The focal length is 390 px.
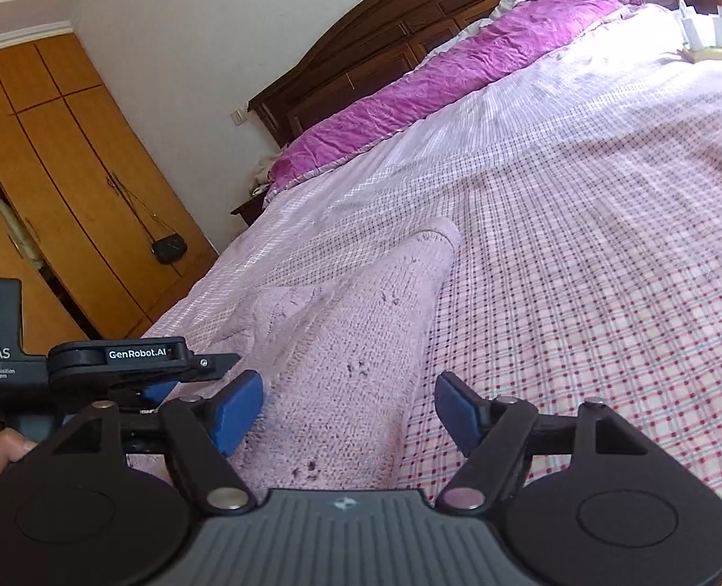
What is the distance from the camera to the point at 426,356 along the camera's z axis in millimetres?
234

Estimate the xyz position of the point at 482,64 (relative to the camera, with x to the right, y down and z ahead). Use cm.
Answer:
(44.3, -81.6, 122.2)

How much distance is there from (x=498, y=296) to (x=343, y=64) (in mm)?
1991

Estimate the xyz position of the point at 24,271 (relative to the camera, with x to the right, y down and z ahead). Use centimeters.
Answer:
(-170.5, -10.5, 150.1)

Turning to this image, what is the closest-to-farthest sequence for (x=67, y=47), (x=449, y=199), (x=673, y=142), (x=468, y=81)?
(x=673, y=142)
(x=449, y=199)
(x=468, y=81)
(x=67, y=47)

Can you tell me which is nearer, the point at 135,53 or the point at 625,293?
the point at 625,293

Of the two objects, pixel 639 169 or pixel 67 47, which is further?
pixel 67 47

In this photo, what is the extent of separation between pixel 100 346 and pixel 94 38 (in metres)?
3.149

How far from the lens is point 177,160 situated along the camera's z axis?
242.9 centimetres

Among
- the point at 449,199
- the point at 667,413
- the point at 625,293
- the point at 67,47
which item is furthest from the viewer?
the point at 67,47

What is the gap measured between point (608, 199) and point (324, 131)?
1.402 m

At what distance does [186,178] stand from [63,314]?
1.282m

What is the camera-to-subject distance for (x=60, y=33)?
71.91 inches

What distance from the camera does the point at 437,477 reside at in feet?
0.438

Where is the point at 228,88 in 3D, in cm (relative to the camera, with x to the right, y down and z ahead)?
(-78.6, -122.5, 208.4)

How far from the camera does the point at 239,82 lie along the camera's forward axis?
2.048m

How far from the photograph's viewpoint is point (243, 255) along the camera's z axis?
0.941 m

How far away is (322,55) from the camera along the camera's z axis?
183.7 centimetres

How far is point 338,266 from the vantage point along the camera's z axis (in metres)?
0.457

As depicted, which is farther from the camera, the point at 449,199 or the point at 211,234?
the point at 211,234

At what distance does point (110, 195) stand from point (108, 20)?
133.7cm

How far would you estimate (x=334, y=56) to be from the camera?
1.824 meters

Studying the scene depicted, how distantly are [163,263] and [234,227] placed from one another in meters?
0.557
